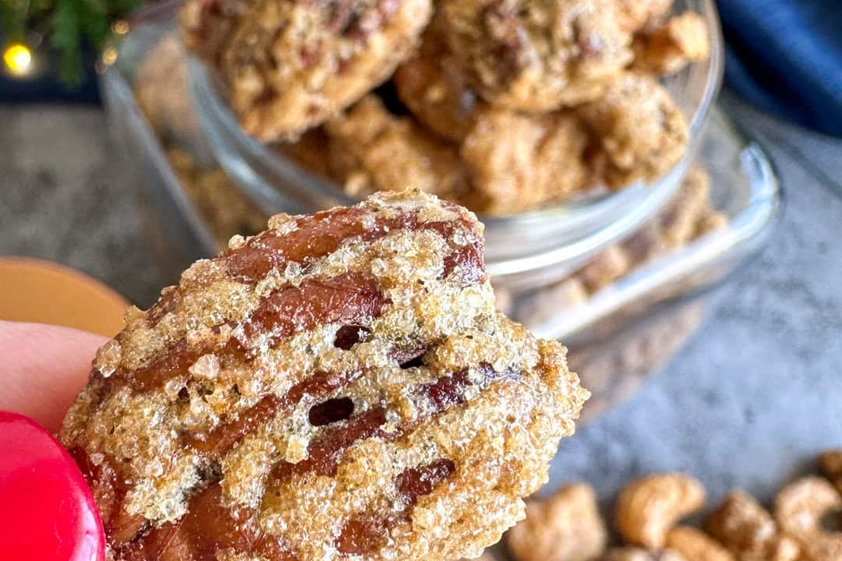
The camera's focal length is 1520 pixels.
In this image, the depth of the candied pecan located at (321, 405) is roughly nine centimetres.
